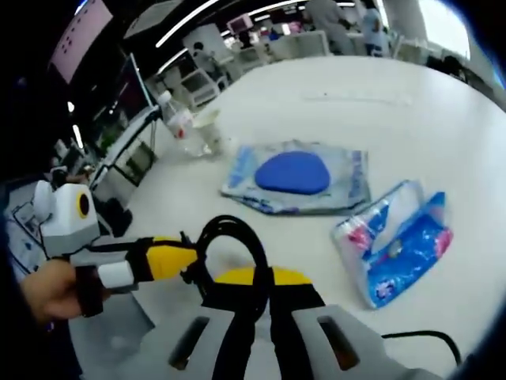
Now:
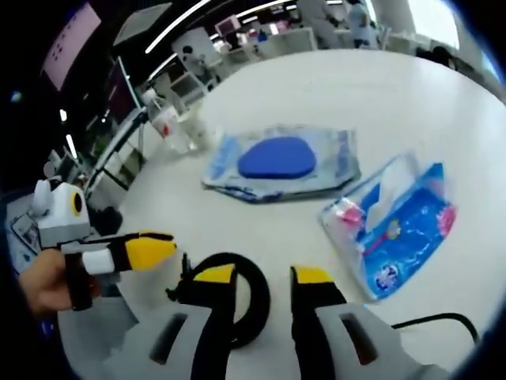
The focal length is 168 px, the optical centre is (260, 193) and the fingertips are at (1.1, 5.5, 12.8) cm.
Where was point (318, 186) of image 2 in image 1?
[331, 205]
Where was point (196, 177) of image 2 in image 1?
[212, 183]
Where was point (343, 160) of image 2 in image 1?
[356, 181]
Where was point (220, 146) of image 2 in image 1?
[237, 156]
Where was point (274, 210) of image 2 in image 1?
[290, 223]
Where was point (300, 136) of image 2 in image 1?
[316, 152]
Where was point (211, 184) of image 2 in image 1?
[228, 193]
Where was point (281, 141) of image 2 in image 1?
[297, 155]
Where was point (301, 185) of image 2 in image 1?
[316, 202]
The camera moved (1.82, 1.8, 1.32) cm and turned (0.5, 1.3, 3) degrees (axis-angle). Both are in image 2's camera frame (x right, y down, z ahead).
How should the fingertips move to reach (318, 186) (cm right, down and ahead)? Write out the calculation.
In image 1: (331, 205)
Lens distortion: small
Corrected for the turn = (331, 205) rotated by (-0.5, -1.3, -3) degrees = (327, 203)
Shift in y = 203 − 186 = 17 px
Pixels from centre = 203 − 193 = 10 px
Depth = (focal length × move down − pixels from centre × move ahead) / shift = (168 × 1.8 − 10 × 1.32) / 17 = (302.4 − 13.2) / 17 = 289.2 / 17 = 17.0 cm
Right of the camera ≈ 6.1 cm
Down from the camera ≈ -0.7 cm
Offset = (right, down, depth) − fingertips = (6.1, -0.7, 17.0) − (1.1, 5.5, 12.8) = (5.0, -6.2, 4.2) cm
Between the fingers? no
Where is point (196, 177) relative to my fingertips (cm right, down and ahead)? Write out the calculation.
In image 1: (212, 183)
Lens distortion: too large to triangulate
Estimated depth ≈ 28.6 cm
Right of the camera ≈ -11.6 cm
Down from the camera ≈ -2.8 cm
Offset = (right, down, depth) − fingertips = (-11.6, -2.8, 28.6) − (1.1, 5.5, 12.8) = (-12.7, -8.3, 15.8) cm
Between the fingers? no
